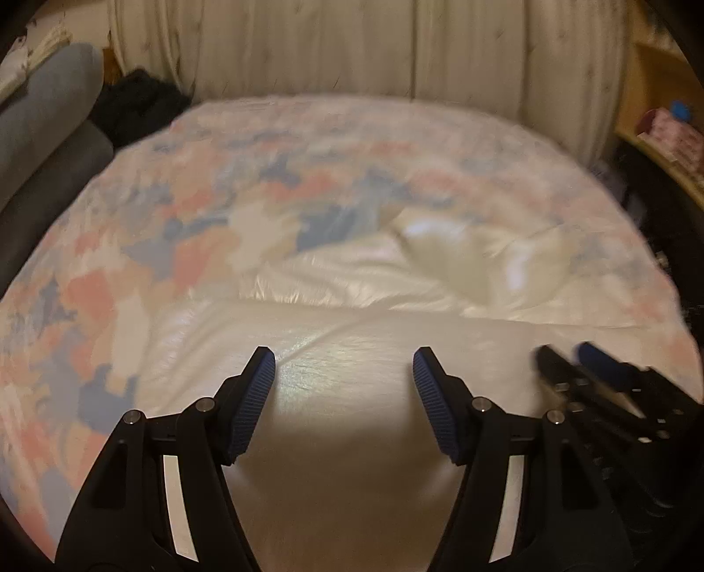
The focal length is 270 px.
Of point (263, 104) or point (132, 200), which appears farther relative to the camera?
point (263, 104)

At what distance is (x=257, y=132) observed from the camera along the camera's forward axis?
63.8 cm

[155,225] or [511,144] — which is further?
[511,144]

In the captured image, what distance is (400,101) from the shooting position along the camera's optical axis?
94.8 cm

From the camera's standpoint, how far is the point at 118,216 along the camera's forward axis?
14.88 inches

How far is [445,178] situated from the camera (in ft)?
1.622

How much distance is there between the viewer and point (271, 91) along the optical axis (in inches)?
41.39

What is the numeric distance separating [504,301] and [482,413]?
0.239 metres

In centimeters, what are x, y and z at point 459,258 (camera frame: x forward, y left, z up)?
(27.6, -11.9, 2.2)

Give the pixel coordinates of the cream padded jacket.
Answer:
(352, 335)

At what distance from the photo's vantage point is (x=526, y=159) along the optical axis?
64.5 centimetres

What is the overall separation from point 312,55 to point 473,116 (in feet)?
2.503

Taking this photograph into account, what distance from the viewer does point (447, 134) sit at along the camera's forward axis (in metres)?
0.689

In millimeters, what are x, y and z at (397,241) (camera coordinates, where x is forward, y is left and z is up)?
(279, -51, 40)

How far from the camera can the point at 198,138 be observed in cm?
63.0

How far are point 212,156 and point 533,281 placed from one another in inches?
26.14

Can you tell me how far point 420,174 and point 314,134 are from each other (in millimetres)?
305

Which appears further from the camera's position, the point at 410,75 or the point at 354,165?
the point at 410,75
